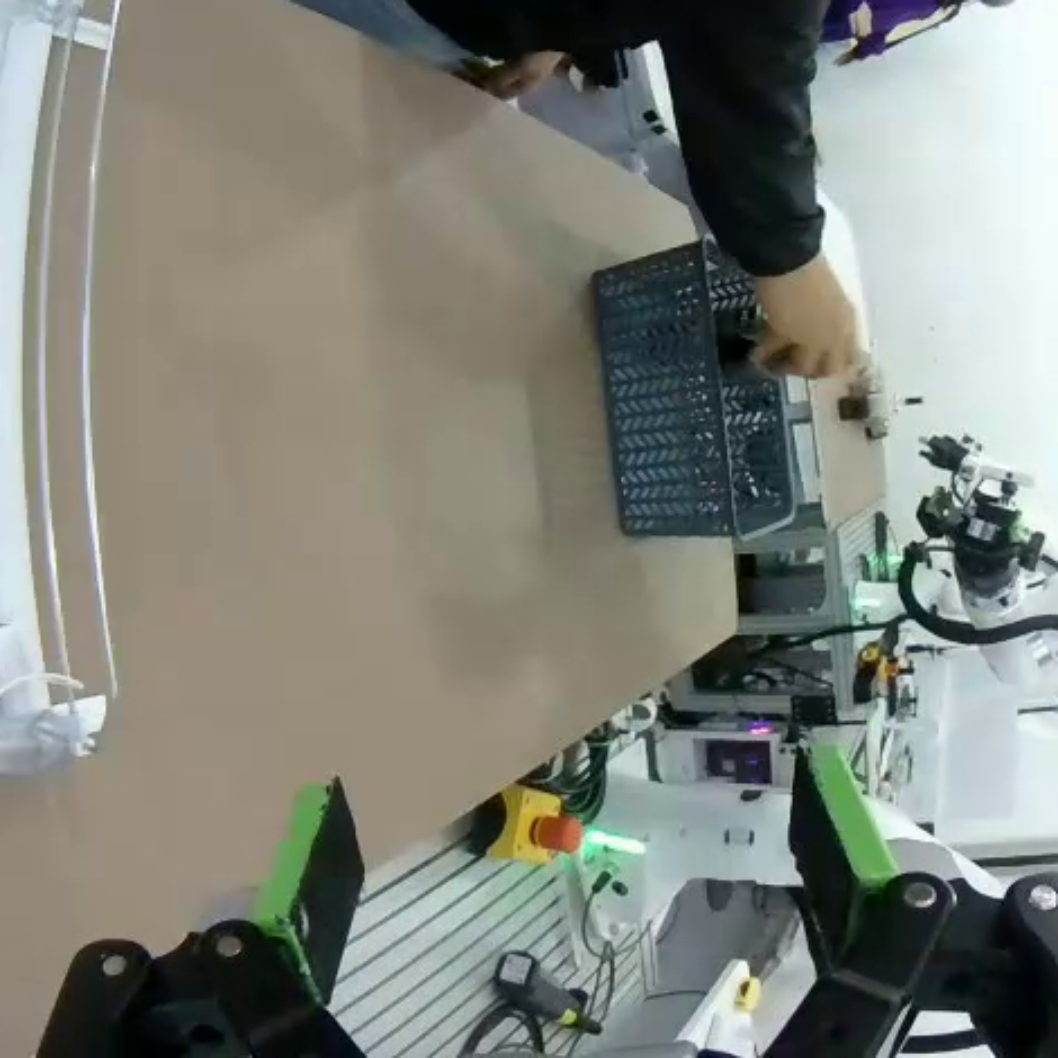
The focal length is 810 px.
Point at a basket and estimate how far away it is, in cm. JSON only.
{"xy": [701, 433], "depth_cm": 74.8}
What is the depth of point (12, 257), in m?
0.308
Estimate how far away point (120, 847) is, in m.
0.353
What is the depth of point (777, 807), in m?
0.890
